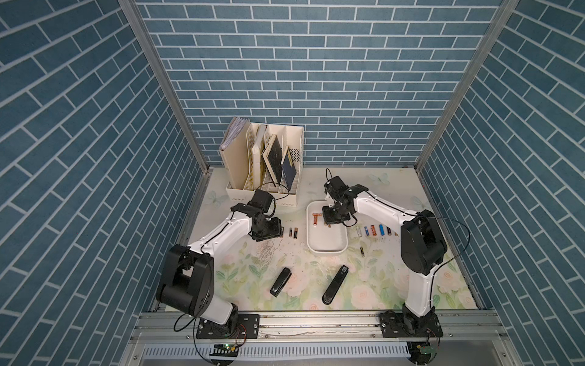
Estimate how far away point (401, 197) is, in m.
1.108
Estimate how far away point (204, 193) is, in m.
1.129
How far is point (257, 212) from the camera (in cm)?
65.5
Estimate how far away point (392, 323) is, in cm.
75.3
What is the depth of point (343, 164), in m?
1.274
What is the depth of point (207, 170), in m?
1.252
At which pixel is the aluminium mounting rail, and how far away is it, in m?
(287, 328), 0.762 m
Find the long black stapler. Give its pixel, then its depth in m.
(331, 290), 0.788 m
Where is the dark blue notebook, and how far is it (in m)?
(289, 173), 1.044 m
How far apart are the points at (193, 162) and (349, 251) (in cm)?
88.0
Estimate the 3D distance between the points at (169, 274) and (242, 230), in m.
0.186
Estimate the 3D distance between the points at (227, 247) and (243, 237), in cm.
6.4
